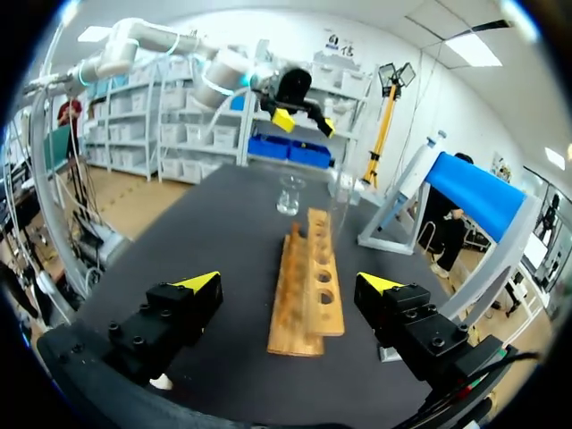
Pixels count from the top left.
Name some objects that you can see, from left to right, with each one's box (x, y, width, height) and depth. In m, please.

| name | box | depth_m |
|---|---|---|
| white storage bin | [161, 123, 25, 22] | 1.792 |
| white storage bin | [161, 158, 21, 20] | 1.983 |
| white metal shelf | [161, 143, 77, 13] | 1.913 |
| white storage bin | [162, 88, 25, 22] | 1.540 |
| white storage bin | [167, 57, 25, 23] | 1.434 |
| white storage bin | [181, 159, 21, 25] | 1.982 |
| white storage bin | [186, 124, 27, 22] | 1.817 |
| white storage bin | [201, 163, 21, 17] | 1.951 |
| white storage bin | [213, 126, 25, 23] | 1.872 |
| blue plastic bin | [231, 96, 14, 15] | 1.704 |
| blue plastic bin | [248, 135, 42, 25] | 1.789 |
| glass beaker | [276, 175, 30, 41] | 0.472 |
| blue plastic bin | [289, 141, 43, 28] | 1.797 |
| white storage bin | [311, 63, 29, 26] | 1.514 |
| white storage bin | [341, 70, 28, 27] | 1.495 |

